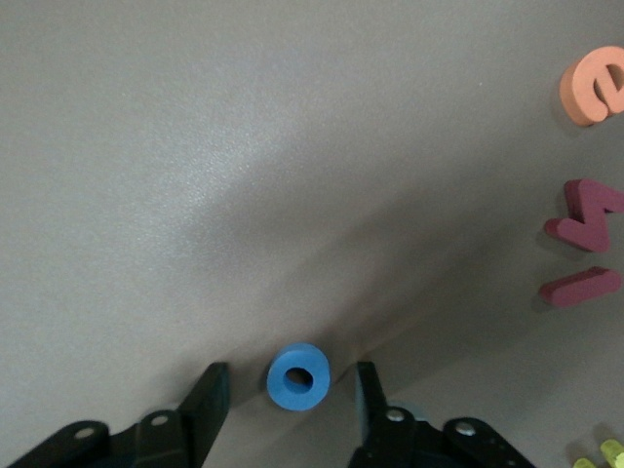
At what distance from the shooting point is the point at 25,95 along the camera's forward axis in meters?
0.139

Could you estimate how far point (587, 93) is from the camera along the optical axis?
0.452ft

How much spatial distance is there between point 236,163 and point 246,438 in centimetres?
11.2

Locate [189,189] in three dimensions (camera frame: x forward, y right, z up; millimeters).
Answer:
(144, -48, 19)

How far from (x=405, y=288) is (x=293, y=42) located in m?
0.103

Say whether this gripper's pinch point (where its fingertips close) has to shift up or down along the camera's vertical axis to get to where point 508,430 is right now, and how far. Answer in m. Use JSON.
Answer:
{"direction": "down", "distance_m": 0.019}

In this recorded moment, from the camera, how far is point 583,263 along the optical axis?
152 mm

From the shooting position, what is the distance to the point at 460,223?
0.149 m

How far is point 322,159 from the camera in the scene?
14.5 centimetres

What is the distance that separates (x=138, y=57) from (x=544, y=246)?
173 mm

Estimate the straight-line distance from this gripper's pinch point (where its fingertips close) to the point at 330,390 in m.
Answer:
0.019

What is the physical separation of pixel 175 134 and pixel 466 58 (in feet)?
0.374

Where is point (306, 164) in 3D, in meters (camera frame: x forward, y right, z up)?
(0.145, -0.003, 0.028)

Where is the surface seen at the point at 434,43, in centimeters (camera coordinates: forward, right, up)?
(14.1, 4.5, 7.4)

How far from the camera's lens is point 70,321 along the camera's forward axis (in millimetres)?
148

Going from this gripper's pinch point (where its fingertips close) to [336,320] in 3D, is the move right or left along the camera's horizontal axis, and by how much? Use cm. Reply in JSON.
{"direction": "right", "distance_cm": 1.9}

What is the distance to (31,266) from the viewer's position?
145 millimetres

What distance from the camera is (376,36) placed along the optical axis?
14.1 cm

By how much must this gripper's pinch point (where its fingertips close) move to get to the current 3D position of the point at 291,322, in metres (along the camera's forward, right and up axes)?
(-0.013, 0.001, 0.029)

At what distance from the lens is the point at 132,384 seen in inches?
5.97

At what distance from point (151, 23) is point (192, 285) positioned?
99mm
